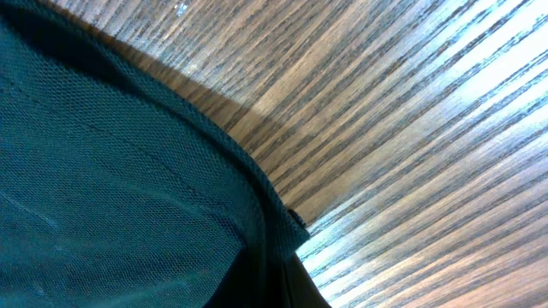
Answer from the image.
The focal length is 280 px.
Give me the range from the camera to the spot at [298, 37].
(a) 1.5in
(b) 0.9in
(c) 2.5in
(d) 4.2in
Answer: c
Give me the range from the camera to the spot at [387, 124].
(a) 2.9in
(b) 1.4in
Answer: a
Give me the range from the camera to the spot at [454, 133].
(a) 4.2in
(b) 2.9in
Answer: b
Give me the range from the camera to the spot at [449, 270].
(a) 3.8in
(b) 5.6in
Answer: a
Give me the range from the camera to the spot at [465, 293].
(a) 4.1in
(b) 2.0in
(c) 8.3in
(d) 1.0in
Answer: a
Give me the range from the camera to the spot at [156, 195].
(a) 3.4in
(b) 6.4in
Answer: a
